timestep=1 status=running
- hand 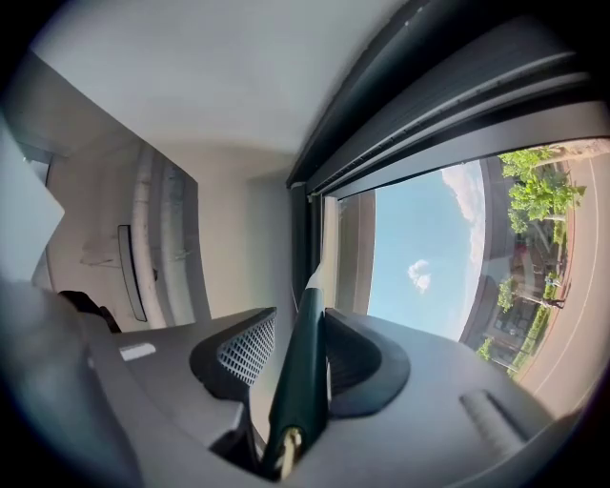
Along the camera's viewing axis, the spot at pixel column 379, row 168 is 0.129 m out.
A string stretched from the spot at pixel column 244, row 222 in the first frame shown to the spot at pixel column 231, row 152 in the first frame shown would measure 0.201 m.
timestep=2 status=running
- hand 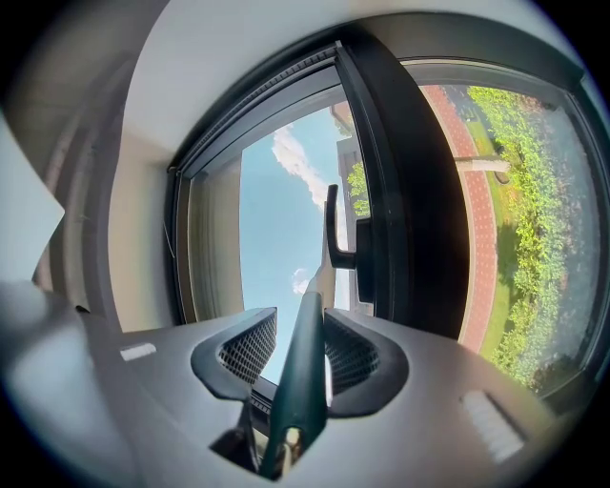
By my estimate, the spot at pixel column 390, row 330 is 0.062 m from the camera.
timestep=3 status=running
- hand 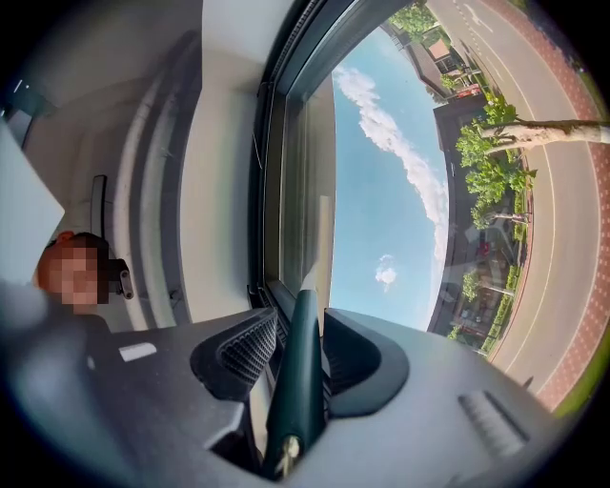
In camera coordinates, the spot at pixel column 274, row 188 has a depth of 0.441 m.
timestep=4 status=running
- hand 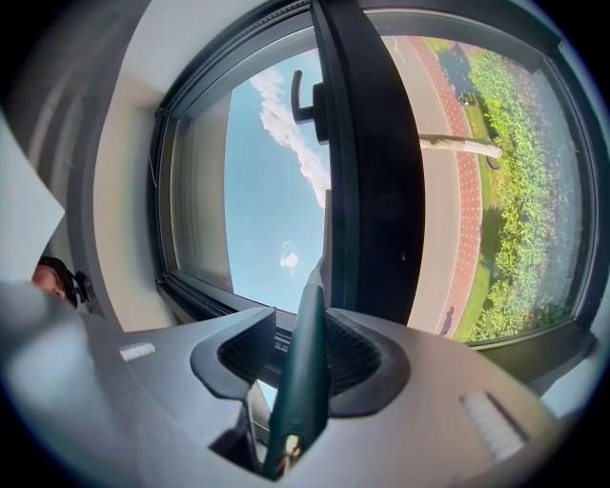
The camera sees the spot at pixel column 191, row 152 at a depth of 0.536 m.
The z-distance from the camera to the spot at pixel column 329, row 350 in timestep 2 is 0.090 m.
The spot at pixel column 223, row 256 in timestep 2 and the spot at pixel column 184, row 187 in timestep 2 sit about 0.360 m from each other.
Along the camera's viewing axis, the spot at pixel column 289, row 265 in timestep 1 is 0.422 m out.
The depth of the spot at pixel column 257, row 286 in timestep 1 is 0.404 m.
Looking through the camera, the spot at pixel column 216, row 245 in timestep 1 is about 0.367 m away.
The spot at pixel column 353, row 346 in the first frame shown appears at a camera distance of 0.063 m.
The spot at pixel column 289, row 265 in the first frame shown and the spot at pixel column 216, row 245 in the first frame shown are 0.214 m apart.
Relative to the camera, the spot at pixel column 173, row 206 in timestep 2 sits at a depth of 0.468 m.
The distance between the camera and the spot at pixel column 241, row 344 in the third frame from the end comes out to 0.068 m.
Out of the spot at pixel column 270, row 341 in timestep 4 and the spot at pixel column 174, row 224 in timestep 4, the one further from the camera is the spot at pixel column 174, row 224 in timestep 4.
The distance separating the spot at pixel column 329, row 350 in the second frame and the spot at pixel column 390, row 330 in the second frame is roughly 0.052 m.
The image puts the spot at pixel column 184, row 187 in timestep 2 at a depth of 0.508 m.
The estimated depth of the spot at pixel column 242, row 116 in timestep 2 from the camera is 0.278 m.
